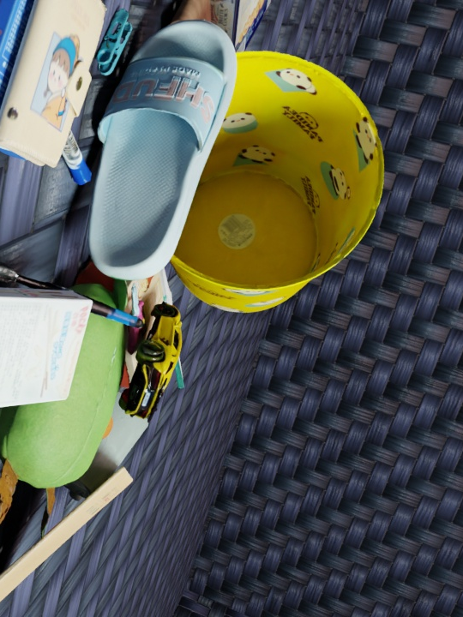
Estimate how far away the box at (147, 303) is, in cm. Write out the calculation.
Edges: (78, 272), (129, 387)
Actual size across the view ≈ 13.6 cm
Size in pixels = √((129 - 78)² + (387 - 272)²) = 126 px
Focal length ≈ 790 px
Depth = focal length · actual size / size in pixels = 790 · 13.6 / 126 = 85.3 cm
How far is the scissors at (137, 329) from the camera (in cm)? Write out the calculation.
Edges: (138, 282), (133, 354)
Actual size across the view ≈ 6.7 cm
Size in pixels = √((138 - 133)² + (354 - 282)²) = 72 px
Depth = focal length · actual size / size in pixels = 790 · 6.7 / 72 = 73.5 cm
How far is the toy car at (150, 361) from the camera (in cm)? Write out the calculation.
Edges: (177, 307), (138, 417)
Actual size across the view ≈ 11.4 cm
Size in pixels = √((177 - 138)² + (417 - 307)²) = 117 px
Depth = focal length · actual size / size in pixels = 790 · 11.4 / 117 = 77.0 cm
